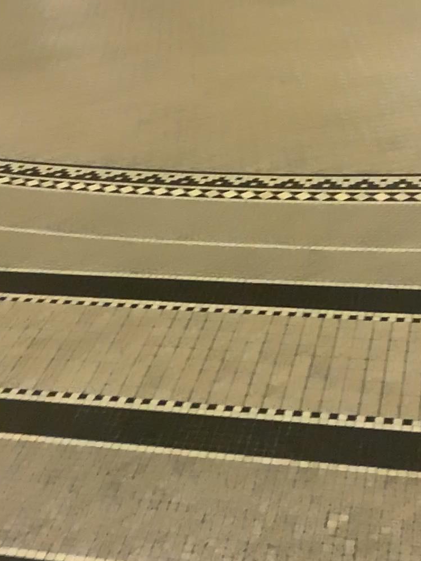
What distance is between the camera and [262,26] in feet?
15.4

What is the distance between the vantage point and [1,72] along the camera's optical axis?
4454 mm

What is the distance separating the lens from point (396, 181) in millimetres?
2973

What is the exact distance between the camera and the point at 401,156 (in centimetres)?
314

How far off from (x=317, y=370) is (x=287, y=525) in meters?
0.50

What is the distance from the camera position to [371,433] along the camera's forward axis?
6.27 feet

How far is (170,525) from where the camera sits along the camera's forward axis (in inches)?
68.0

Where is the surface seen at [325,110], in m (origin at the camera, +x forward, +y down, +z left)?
(3.59, -0.68, -0.46)

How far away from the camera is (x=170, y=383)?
2142 millimetres

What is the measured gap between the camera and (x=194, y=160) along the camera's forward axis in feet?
10.8

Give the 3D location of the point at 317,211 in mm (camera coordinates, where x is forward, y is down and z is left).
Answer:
(2849, -221, -339)

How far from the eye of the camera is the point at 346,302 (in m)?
2.36

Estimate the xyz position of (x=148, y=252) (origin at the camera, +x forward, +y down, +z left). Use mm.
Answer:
(2711, -83, 187)

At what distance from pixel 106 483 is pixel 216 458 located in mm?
237
